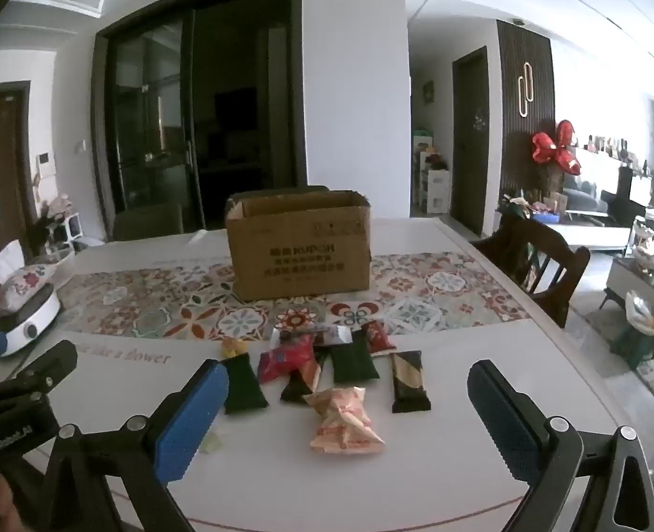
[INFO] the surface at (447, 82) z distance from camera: 304 cm.
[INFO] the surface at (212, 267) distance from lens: 65 cm.
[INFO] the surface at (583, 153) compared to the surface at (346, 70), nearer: The surface at (346, 70).
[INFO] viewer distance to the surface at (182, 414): 7 cm.
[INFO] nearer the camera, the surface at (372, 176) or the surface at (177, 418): The surface at (177, 418).
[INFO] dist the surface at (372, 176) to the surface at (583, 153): 250 cm.
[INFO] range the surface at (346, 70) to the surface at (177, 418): 171 cm.
